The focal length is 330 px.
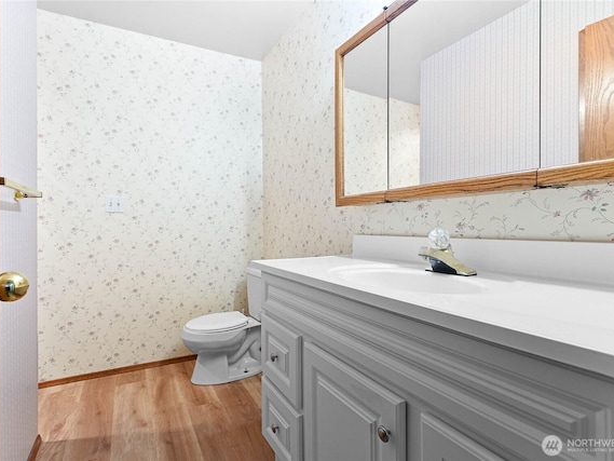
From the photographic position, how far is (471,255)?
3.52ft

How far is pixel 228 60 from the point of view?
252 cm

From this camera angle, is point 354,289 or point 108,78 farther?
point 108,78

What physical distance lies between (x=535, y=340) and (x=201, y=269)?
90.5 inches

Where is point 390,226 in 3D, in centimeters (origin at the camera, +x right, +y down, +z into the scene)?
(35, -2, 142)

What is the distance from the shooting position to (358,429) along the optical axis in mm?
757

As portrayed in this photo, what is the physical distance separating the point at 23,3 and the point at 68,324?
176cm

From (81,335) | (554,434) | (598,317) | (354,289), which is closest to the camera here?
(554,434)

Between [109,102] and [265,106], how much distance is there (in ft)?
3.59

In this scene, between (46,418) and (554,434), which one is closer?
(554,434)

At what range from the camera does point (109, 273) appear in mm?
2160

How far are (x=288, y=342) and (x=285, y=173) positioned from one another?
4.74 ft

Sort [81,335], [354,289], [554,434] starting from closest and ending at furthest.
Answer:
1. [554,434]
2. [354,289]
3. [81,335]

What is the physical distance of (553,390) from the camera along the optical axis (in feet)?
1.40

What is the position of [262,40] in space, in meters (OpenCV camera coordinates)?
(-0.32, -1.36, 2.35)

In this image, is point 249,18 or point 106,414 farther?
point 249,18

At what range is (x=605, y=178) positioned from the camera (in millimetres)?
766

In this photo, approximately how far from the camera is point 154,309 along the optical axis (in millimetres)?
2304

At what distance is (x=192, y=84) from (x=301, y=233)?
139cm

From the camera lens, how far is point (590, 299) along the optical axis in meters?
0.64

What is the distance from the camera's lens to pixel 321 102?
6.14 feet

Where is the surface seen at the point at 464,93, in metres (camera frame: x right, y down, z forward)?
(0.52, -0.45, 1.11)

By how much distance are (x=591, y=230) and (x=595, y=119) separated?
0.27 metres
